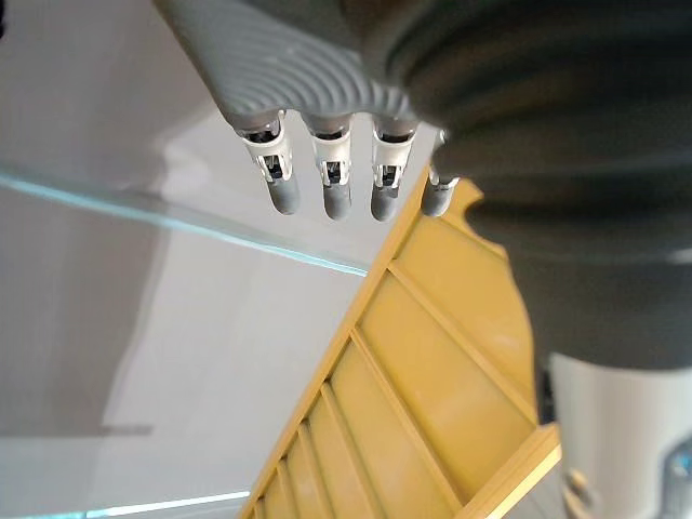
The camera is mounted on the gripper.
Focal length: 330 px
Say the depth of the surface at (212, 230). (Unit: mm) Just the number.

769

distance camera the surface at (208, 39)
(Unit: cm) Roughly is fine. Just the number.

7

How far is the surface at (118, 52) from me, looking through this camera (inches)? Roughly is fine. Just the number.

22

